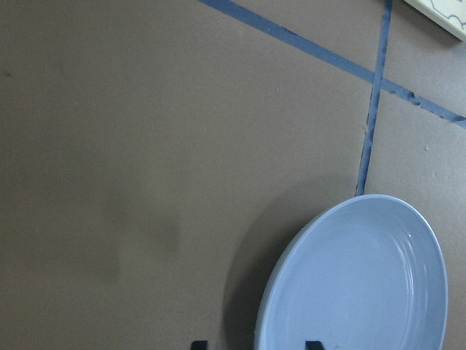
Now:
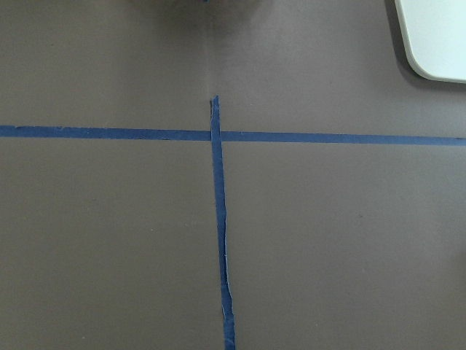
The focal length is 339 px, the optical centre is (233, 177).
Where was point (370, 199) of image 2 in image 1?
[44, 51]
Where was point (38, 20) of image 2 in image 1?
out of view
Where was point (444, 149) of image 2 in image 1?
[249, 34]
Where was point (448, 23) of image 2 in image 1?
out of view
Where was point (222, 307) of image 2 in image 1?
out of view
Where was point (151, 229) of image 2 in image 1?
out of view
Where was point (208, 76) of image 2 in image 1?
out of view
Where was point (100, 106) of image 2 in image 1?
out of view
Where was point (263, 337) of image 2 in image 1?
out of view
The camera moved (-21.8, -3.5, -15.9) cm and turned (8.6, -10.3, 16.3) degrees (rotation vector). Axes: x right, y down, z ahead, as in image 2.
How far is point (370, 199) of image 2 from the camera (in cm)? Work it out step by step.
Same point in image 1: (44, 51)
Lens distortion: small
Corrected for the turn = (44, 51) rotated by (-8.6, 10.3, -16.3) degrees = (104, 156)
Shift in x = 104 − 370 = -266 px
Pixels from centre = 104 − 233 = -129 px
Depth = (focal length × move right − pixels from centre × move ahead) / shift = (339 × (-21.8) − (-129) × (-15.9)) / (-266) = (-7390.2 − 2051.1) / (-266) = -9441.3 / (-266) = 35.5 cm
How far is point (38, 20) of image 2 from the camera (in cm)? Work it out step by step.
Same point in image 1: out of view, so can't triangulate
Depth by eye ≈ 30.1 cm
